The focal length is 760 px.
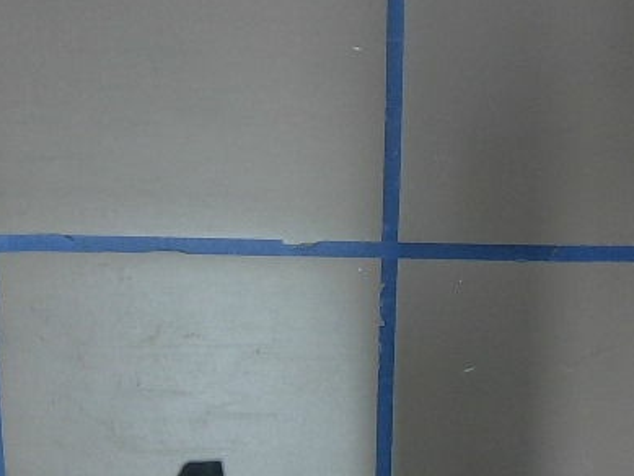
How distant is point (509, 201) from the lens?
444 millimetres

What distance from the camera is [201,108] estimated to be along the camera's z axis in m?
0.452

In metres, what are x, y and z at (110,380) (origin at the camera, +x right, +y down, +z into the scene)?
(-0.124, 0.087, 0.471)

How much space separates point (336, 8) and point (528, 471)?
11.83 inches

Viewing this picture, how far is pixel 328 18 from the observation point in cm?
44.1

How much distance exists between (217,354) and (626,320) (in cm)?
24.9

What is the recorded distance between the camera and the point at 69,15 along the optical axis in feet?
1.482

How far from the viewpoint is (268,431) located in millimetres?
468

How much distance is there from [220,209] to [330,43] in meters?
0.114

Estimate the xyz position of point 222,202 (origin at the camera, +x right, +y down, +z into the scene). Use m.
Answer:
(-0.054, -0.020, 0.456)

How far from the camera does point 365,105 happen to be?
44.5 cm

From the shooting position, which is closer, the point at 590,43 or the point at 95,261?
the point at 590,43

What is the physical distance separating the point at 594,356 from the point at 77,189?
32.2 centimetres

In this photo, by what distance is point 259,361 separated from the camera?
464 mm

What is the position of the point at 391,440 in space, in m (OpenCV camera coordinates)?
(0.046, 0.126, 0.463)

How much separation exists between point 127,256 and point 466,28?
23.7 cm

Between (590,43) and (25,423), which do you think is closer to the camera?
(590,43)

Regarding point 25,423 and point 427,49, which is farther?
point 25,423

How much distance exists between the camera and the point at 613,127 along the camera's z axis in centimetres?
43.5

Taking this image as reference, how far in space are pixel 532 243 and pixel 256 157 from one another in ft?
0.557

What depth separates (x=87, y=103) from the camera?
0.456m
